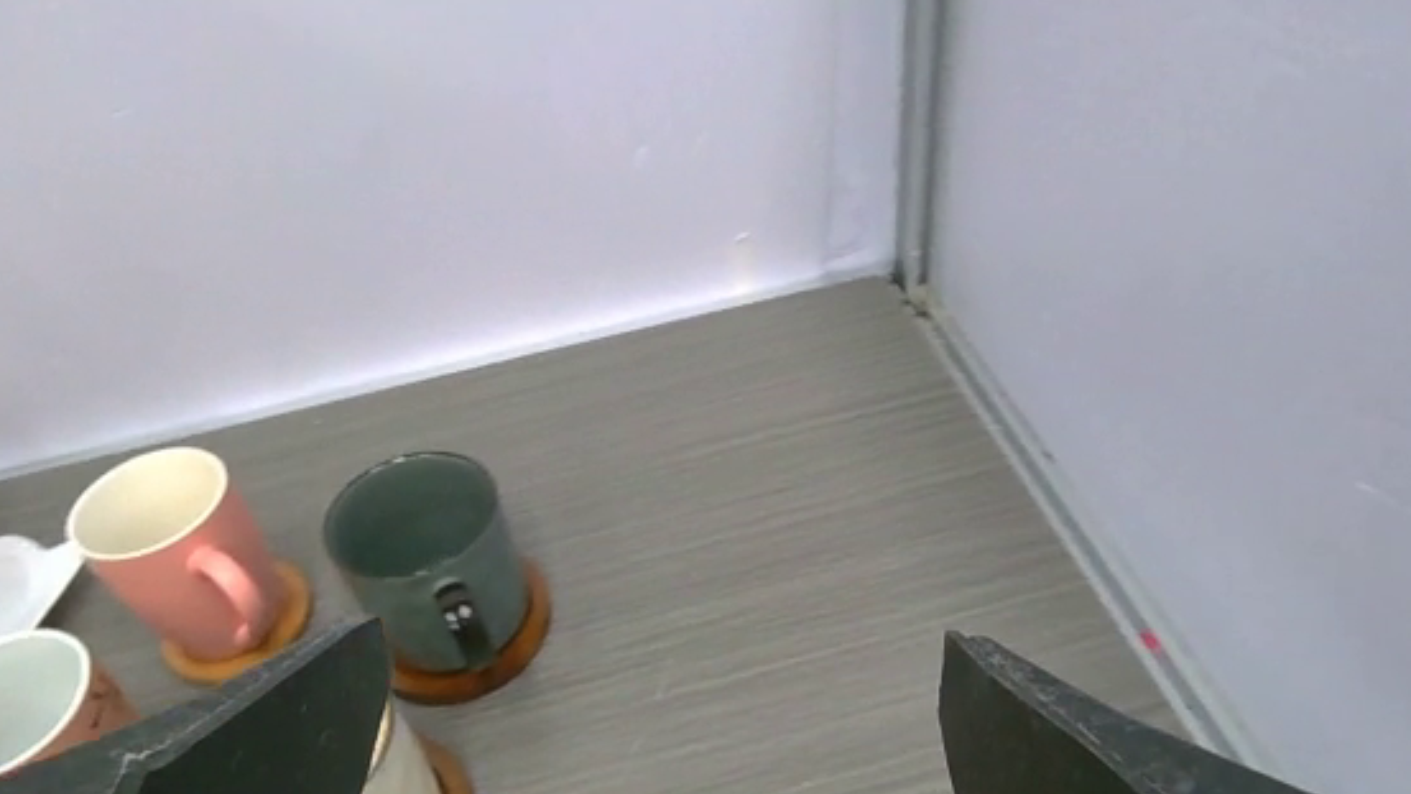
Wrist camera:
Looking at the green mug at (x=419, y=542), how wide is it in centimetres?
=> 8.1 centimeters
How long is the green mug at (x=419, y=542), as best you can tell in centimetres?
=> 11.5 centimeters
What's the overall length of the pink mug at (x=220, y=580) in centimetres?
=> 11.8 centimeters
